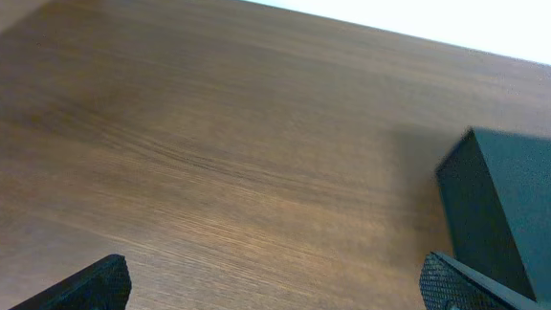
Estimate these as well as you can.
[request] What's the depth to the spot at pixel <334, 125>? Answer in cm.
[reply] 43.3
[request] Camera-to-spot at pixel <385, 177> range? Answer in cm.
[reply] 38.4
[request] Which is nearest the camera out of the spot at pixel <363, 213> and the spot at pixel <218, 10>?
[reply] spot at pixel <363, 213>
[request] Please tell me the depth of the spot at pixel <69, 14> as seen from the camera. Answer in cm.
[reply] 54.6
[request] How far does the spot at pixel <249, 134> lie from the point of view of this shot? Answer in cm.
[reply] 41.0
[request] Depth of the spot at pixel <172, 96> from the viewer? Answer in cm.
[reply] 44.2
